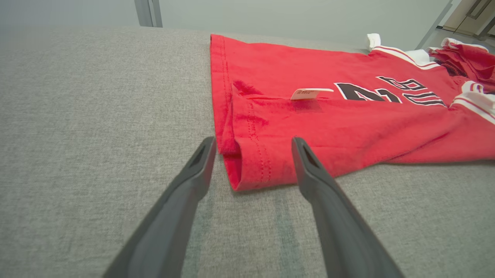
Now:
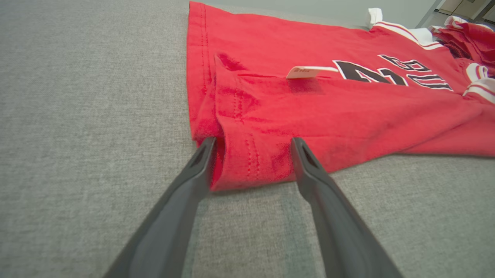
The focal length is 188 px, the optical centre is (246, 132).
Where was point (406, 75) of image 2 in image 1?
[402, 94]
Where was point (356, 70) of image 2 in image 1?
[355, 91]
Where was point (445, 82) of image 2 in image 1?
[440, 98]
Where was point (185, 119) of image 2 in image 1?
[213, 133]
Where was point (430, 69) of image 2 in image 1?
[426, 87]
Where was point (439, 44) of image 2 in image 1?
[436, 64]
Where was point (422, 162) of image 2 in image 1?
[416, 171]
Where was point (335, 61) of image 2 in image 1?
[337, 83]
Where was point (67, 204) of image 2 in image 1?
[126, 199]
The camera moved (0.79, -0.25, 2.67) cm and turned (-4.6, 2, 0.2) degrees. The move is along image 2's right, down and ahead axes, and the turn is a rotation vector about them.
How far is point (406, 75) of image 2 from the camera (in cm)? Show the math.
Same point in image 1: (402, 94)
Lens distortion: too large to triangulate
Estimated depth ≈ 20.6 cm
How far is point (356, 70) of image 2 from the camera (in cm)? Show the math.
Same point in image 1: (355, 91)
Lens distortion: small
With the camera's turn undone = (355, 91) rotated by (4.6, -2, -0.2) degrees = (348, 75)
Disparity in x = 348 − 356 = -8 px, too small to triangulate
Estimated depth ≈ 18.8 cm
